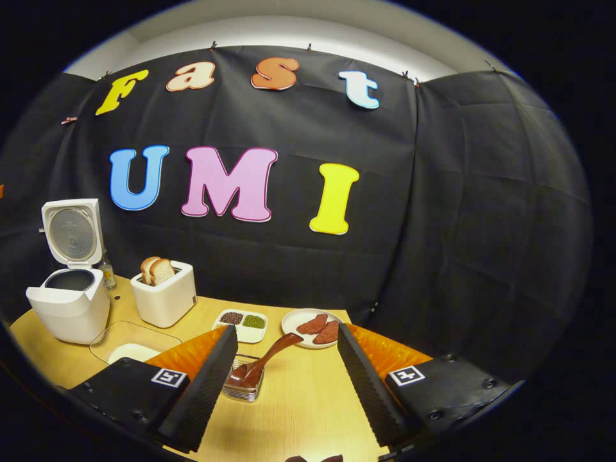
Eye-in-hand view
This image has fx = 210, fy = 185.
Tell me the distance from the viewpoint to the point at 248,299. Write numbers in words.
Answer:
seventy-nine centimetres
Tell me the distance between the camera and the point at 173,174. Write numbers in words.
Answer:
sixty-four centimetres
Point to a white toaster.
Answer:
163,298
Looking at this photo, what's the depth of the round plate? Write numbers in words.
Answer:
sixty centimetres
